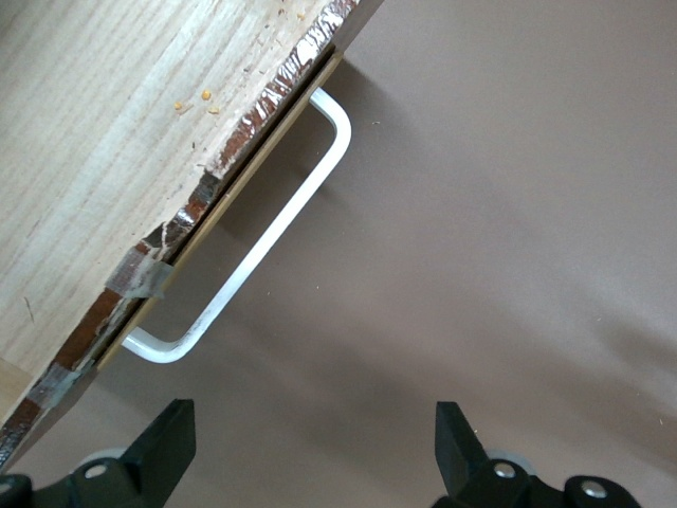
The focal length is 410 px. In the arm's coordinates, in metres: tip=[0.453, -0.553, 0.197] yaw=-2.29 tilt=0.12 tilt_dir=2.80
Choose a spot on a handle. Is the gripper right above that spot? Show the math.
Handle: at (159, 351)
Spot straight below the gripper: (319, 282)
Error right in the picture ~ -0.084 m
Error up in the picture ~ 0.003 m
Picture right, in the arm's axes = (cos(yaw), sin(yaw)) = (cos(-2.29), sin(-2.29)) = (-0.659, -0.752)
Picture up, in the arm's axes = (-sin(yaw), cos(yaw)) = (0.752, -0.659)
Move = error right * picture right + error up * picture up = -0.084 * (-0.659, -0.752) + 0.003 * (0.752, -0.659) = (0.058, 0.061) m
New position = tip + move = (0.453, -0.553) + (0.058, 0.061) = (0.511, -0.492) m
Length of the move = sqrt(0.058**2 + 0.061**2) = 0.084 m
Lined up (within 0.02 m)? 0.084 >= 0.02, so no
